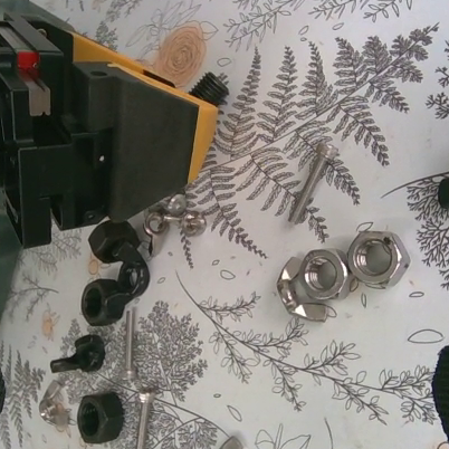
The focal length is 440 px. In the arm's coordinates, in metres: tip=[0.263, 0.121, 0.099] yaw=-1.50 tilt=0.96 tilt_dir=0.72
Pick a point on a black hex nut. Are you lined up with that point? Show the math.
Black hex nut: pixel (99, 416)
Spot straight below the gripper: (375, 345)
Offset right in the image ≈ -0.141 m
Offset up in the image ≈ -0.039 m
Image right, in the arm's axes = (cos(yaw), sin(yaw)) = (cos(-1.50), sin(-1.50)) = (0.071, -0.997)
Image up, in the arm's axes = (-sin(yaw), cos(yaw)) = (0.997, 0.071)
Move = offset right × image right + offset up × image up = -0.141 × (0.071, -0.997) + (-0.039) × (0.997, 0.071) = (-0.049, 0.138) m
Target = tip + move = (0.263, 0.121) + (-0.049, 0.138) = (0.214, 0.259) m
Length of the move = √((-0.049)² + 0.138²) = 0.146 m
Lined up (within 0.02 m)? 0.146 ≥ 0.02, so no
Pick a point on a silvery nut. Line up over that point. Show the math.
Silvery nut: pixel (378, 278)
Spot straight below the gripper: (375, 345)
Offset right in the image ≈ 0.007 m
Offset up in the image ≈ 0.023 m
Image right, in the arm's axes = (cos(yaw), sin(yaw)) = (cos(-1.50), sin(-1.50)) = (0.071, -0.997)
Image up, in the arm's axes = (-sin(yaw), cos(yaw)) = (0.997, 0.071)
Move = offset right × image right + offset up × image up = 0.007 × (0.071, -0.997) + 0.023 × (0.997, 0.071) = (0.023, -0.005) m
Target = tip + move = (0.263, 0.121) + (0.023, -0.005) = (0.286, 0.116) m
Length of the move = √(0.023² + (-0.005)²) = 0.024 m
Lined up before moving (within 0.02 m)? 0.024 ≥ 0.02, so no
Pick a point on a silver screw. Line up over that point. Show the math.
Silver screw: pixel (325, 151)
Spot straight below the gripper: (375, 345)
Offset right in the image ≈ -0.011 m
Offset up in the image ≈ 0.074 m
Image right, in the arm's axes = (cos(yaw), sin(yaw)) = (cos(-1.50), sin(-1.50)) = (0.071, -0.997)
Image up, in the arm's axes = (-sin(yaw), cos(yaw)) = (0.997, 0.071)
Move = offset right × image right + offset up × image up = -0.011 × (0.071, -0.997) + 0.074 × (0.997, 0.071) = (0.073, 0.016) m
Target = tip + move = (0.263, 0.121) + (0.073, 0.016) = (0.336, 0.137) m
Length of the move = √(0.073² + 0.016²) = 0.075 m
Lined up before moving (within 0.02 m)? 0.075 ≥ 0.02, so no
